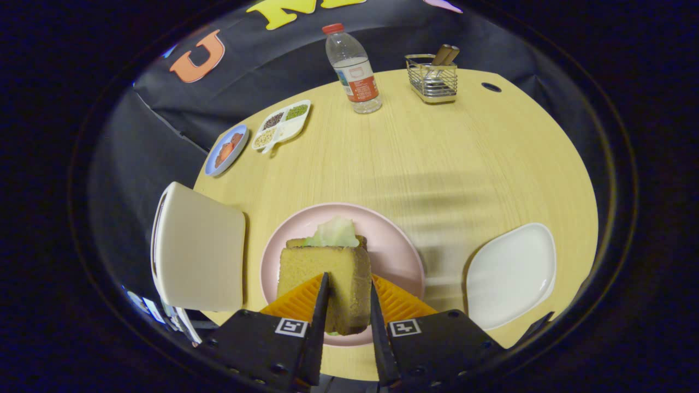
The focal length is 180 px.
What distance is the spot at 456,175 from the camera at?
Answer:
About 8.0 inches
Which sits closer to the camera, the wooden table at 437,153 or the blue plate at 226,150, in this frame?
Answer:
The wooden table
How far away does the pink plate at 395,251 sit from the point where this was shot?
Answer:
About 7.0 inches
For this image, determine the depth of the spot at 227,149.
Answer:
About 15.5 inches
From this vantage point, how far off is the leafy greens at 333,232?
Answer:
About 7.4 inches
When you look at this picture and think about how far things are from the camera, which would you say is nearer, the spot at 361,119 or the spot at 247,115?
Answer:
The spot at 361,119
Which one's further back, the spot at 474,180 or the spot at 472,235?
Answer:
The spot at 474,180
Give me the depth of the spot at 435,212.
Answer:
About 7.6 inches
